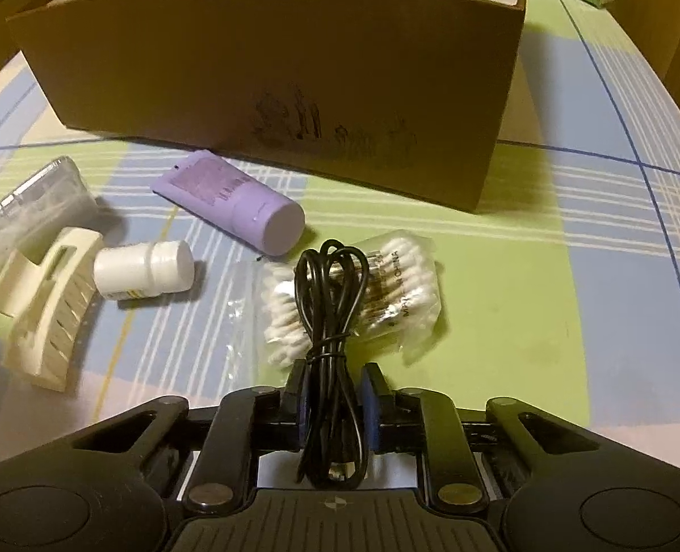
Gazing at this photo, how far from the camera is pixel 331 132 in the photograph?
208mm

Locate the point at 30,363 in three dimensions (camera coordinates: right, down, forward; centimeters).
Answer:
(-14.5, 4.2, 15.8)

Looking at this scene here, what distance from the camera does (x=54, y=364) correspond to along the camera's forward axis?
0.556ft

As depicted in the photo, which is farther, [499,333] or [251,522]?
[499,333]

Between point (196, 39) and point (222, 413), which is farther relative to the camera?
point (196, 39)

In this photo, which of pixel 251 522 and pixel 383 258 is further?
pixel 383 258

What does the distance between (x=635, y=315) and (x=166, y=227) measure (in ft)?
0.86

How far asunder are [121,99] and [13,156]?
16.0cm

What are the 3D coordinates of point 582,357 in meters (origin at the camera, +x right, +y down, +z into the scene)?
(0.112, 0.038, 0.171)

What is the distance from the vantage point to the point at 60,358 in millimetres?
173

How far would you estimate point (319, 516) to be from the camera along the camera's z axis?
0.175 feet

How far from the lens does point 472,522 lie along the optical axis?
5.1cm

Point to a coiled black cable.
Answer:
(331, 298)

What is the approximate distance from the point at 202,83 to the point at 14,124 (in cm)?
28.8

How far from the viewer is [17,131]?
12.27 inches

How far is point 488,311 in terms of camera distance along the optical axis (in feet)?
0.62

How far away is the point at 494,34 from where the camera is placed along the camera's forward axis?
0.425 ft

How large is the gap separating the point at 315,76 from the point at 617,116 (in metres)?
0.24
